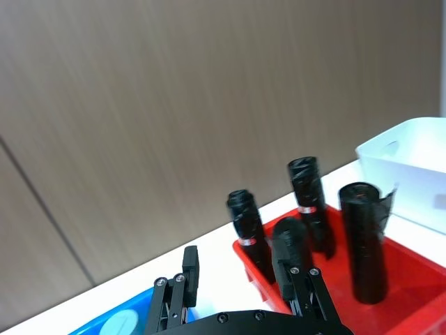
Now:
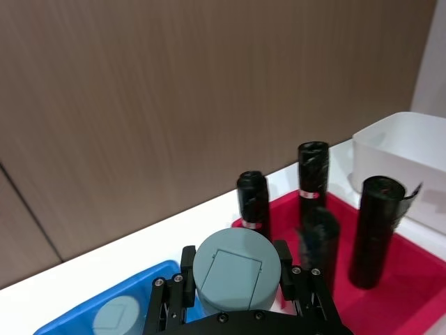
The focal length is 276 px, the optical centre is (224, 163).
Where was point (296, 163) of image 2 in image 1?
hidden
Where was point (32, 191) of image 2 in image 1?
[65, 222]
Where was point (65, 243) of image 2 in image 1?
[95, 267]
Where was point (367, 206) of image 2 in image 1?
[346, 213]
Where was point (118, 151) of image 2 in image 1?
[134, 183]
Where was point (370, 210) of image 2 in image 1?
[349, 217]
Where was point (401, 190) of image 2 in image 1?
[376, 194]
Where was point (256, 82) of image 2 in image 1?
[255, 108]
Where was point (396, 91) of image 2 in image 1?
[416, 98]
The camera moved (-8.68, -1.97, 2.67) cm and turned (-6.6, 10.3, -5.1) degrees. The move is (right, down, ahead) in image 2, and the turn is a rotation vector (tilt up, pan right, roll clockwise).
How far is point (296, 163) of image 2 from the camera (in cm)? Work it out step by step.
Same point in image 1: hidden, so can't triangulate
Depth ~ 68.4 cm
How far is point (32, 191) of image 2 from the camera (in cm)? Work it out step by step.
Same point in image 1: (65, 222)
Lens distortion: small
With the camera's turn undone = (65, 222) rotated by (6.6, -10.3, 5.1) degrees = (-10, 177)
Parallax in x = -10 - 32 = -42 px
Pixels from centre = -10 - 224 = -234 px
Depth = (focal length * move right - pixels from centre * move ahead) / parallax = (276 * (-8.68) - (-234) * 2.67) / (-42) = (-2395.68 - (-624.78)) / (-42) = -1770.9 / (-42) = 42.2 cm
